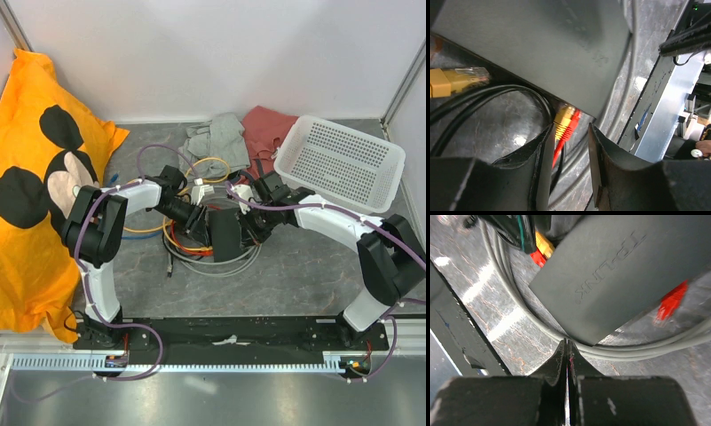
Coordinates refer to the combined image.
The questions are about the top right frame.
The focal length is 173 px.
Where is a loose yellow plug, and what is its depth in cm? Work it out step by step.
Position in the image: (456, 79)
Opposite edges: (459, 68), (460, 92)
Size in the image = sqrt((460 - 459)^2 + (92 - 68)^2) = 24 px
Physical size ≈ 1.4 cm
Distance = focal length * physical size / size in the image = 173 * 1.4 / 24 = 10.1 cm
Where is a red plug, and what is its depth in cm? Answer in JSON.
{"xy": [573, 119], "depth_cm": 16.7}
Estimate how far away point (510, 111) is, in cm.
13.6
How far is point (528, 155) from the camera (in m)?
0.081
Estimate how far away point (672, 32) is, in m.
0.361
